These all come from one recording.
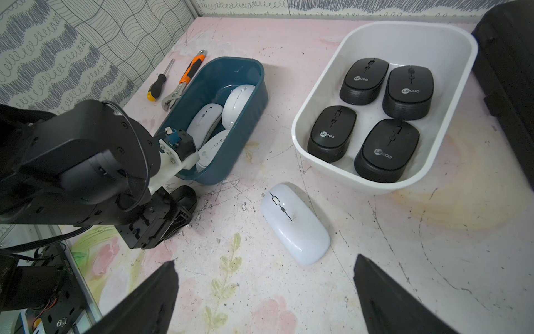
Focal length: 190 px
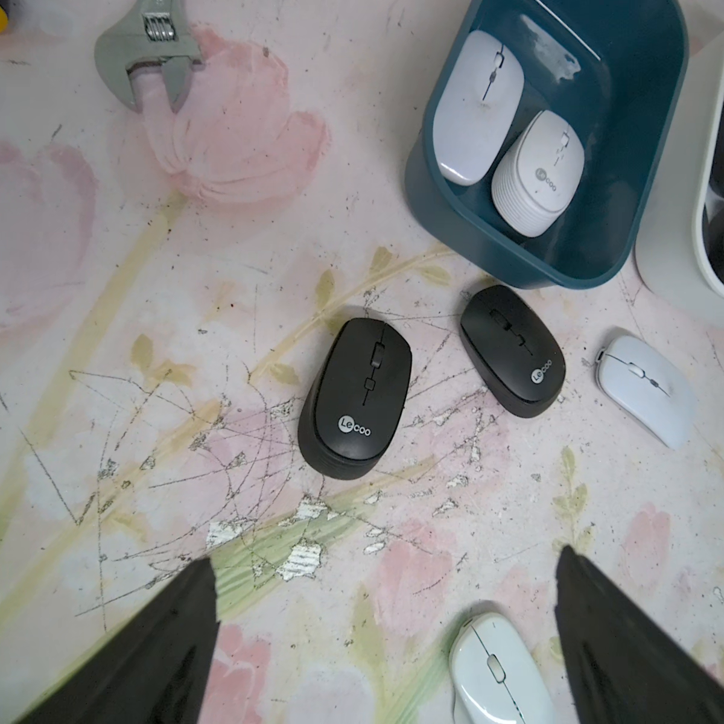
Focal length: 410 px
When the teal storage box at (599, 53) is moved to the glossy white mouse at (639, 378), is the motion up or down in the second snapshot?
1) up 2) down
2
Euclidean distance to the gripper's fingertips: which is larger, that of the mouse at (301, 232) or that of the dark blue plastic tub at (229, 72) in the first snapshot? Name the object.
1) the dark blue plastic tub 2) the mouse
1
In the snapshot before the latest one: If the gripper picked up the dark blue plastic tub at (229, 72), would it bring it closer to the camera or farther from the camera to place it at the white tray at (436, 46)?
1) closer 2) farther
1
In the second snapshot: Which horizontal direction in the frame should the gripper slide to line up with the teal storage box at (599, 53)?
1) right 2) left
1
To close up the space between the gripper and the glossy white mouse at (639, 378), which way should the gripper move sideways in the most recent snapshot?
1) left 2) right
2
